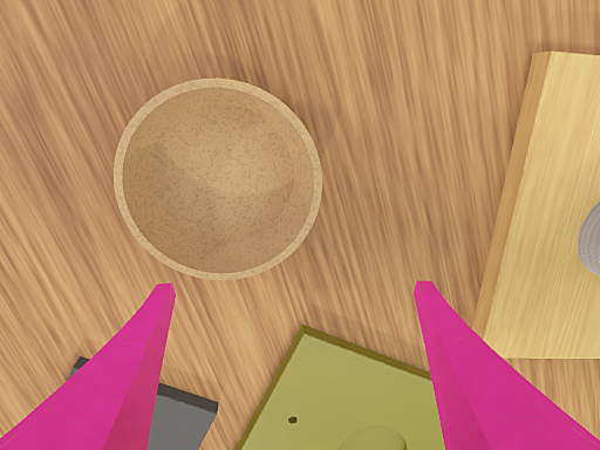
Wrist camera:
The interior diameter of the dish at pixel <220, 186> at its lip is 87 mm.
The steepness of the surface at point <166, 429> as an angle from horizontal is 0°.
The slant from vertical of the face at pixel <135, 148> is 13°.
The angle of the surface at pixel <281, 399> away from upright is 90°.
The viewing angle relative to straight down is 19°.
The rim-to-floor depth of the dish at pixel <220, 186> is 24 mm.
